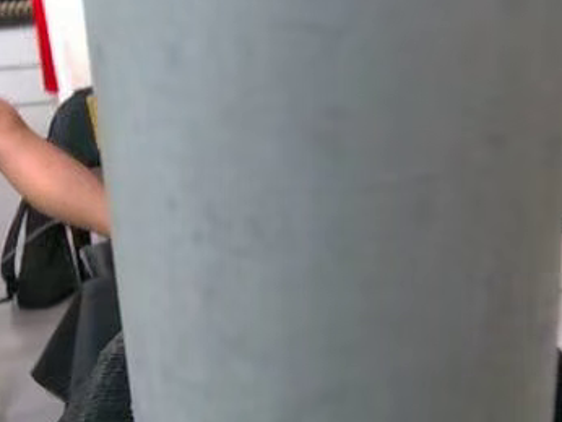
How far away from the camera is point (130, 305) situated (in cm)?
5.7

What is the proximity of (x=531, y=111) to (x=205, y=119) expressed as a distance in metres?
0.03

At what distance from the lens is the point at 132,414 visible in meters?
0.06

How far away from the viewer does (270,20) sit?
49mm

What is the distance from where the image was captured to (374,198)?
0.169 ft

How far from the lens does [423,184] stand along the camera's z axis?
0.05 m

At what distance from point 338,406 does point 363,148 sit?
0.068 feet

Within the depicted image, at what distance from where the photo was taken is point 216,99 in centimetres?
5.1

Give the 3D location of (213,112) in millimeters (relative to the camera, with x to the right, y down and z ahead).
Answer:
(-5, -8, 51)

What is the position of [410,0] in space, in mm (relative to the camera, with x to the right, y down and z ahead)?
(9, -15, 49)

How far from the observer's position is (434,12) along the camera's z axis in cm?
5.0

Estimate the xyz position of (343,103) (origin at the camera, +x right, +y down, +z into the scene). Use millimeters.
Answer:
(5, -8, 50)

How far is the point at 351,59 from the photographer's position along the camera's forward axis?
1.94 inches

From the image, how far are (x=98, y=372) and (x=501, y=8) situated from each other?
5.4cm

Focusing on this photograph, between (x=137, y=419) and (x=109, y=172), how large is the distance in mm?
23

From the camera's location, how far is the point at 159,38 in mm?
52
